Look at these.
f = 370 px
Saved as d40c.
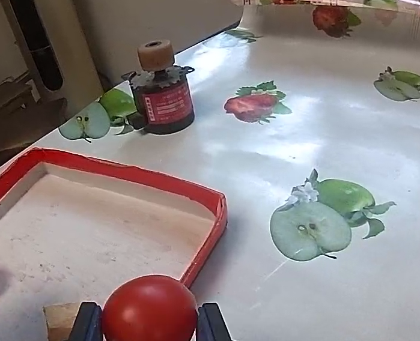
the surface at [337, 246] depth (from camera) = 239 mm
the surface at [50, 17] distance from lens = 1656 mm
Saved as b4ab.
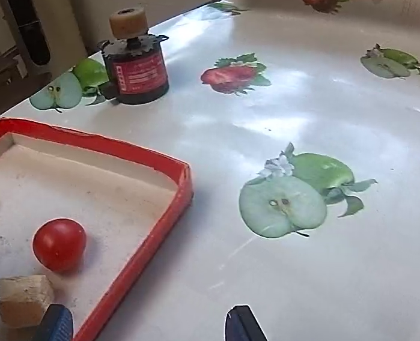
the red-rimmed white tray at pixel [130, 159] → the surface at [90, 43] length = 2112 mm
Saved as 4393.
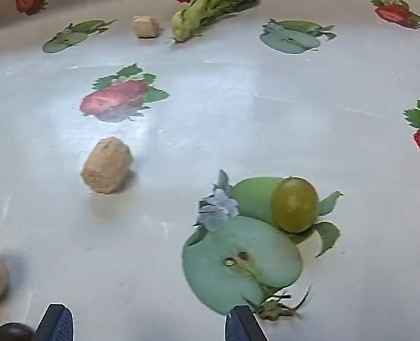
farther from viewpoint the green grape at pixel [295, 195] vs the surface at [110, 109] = the surface at [110, 109]
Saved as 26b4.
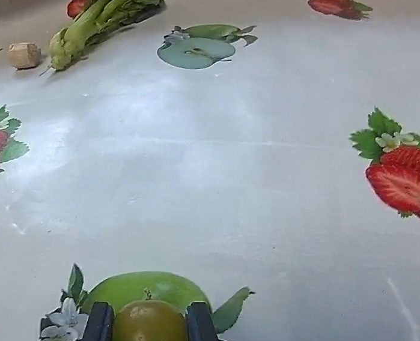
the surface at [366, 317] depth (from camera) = 124 mm
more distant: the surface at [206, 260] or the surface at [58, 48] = the surface at [58, 48]
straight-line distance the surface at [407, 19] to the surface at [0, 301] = 437 mm
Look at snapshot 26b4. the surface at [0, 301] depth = 131 mm
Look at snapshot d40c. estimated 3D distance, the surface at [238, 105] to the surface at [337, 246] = 209 mm
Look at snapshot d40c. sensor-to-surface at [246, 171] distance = 313 mm
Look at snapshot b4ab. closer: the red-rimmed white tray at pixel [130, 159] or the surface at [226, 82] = the red-rimmed white tray at pixel [130, 159]
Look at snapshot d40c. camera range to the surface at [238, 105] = 401 mm
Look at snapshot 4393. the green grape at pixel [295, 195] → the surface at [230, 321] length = 84 mm
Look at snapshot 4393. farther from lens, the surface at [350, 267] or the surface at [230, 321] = the surface at [350, 267]
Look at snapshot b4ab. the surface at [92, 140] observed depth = 265 mm
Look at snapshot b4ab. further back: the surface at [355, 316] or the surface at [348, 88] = the surface at [348, 88]
